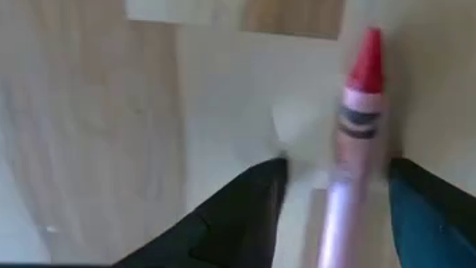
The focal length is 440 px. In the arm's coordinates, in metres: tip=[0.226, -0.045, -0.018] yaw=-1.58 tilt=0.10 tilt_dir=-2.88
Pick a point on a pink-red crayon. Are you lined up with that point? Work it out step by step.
Pink-red crayon: pixel (343, 182)
Going straight down, the gripper lands at: (337, 180)
Offset right in the picture ≈ 0.001 m
Offset up in the picture ≈ 0.004 m
Picture right, in the arm's axes = (cos(yaw), sin(yaw)) = (cos(-1.58), sin(-1.58)) = (-0.009, -1.000)
Picture up, in the arm's axes = (-sin(yaw), cos(yaw)) = (1.000, -0.009)
Move = offset right * picture right + offset up * picture up = 0.001 * (-0.009, -1.000) + 0.004 * (1.000, -0.009) = (0.004, -0.001) m
Target = tip + move = (0.226, -0.045) + (0.004, -0.001) = (0.230, -0.046) m
Distance to move = sqrt(0.004^2 + (-0.001)^2) = 0.004 m
Lined up (within 0.02 m)? 0.004 < 0.02, so yes
